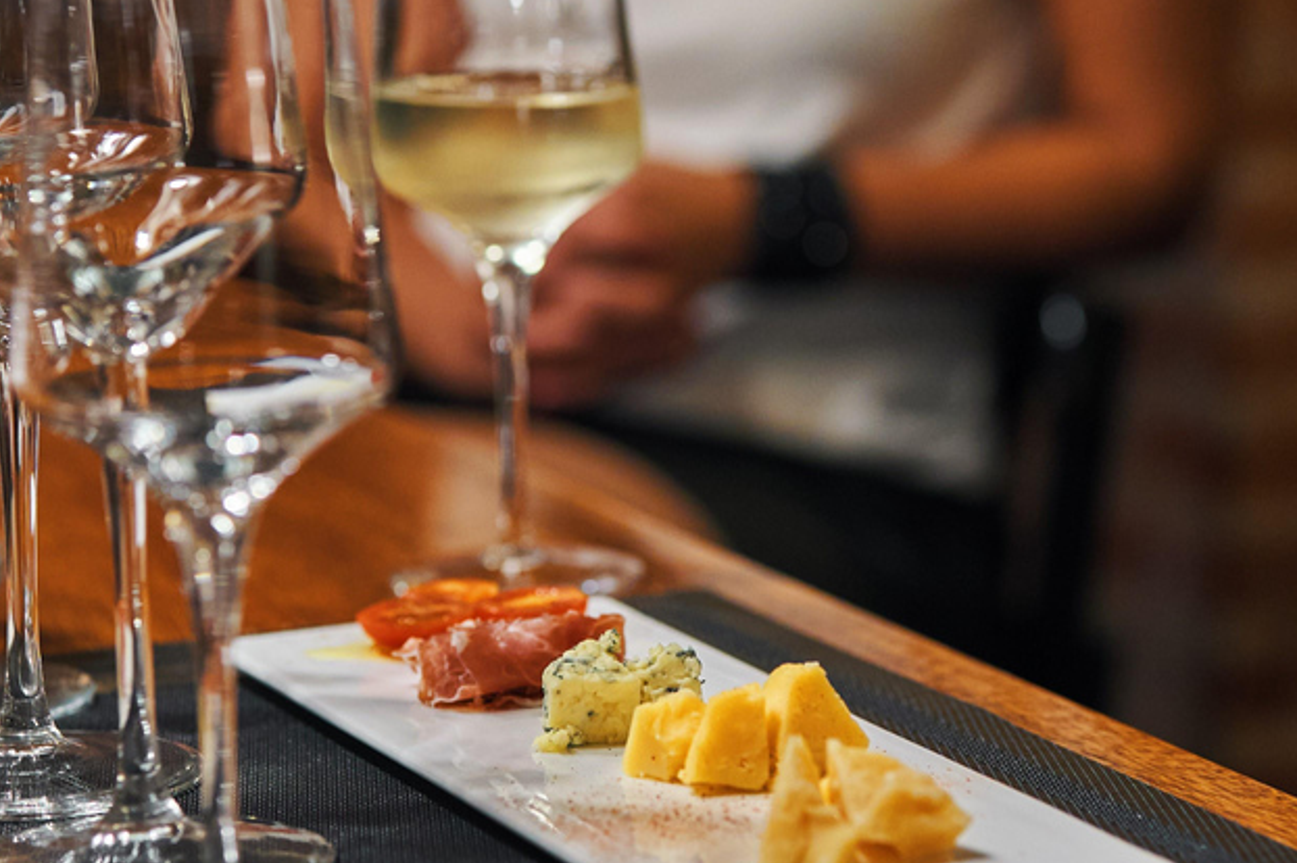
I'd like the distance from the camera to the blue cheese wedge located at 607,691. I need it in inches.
It's 24.8 in away.
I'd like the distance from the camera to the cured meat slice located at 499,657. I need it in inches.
It's 26.1 in away.
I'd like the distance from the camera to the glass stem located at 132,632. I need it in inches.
It's 23.1 in away.
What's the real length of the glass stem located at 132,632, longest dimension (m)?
0.091 m, roughly.
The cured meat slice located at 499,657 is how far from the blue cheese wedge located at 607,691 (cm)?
Just about 4.2 cm.
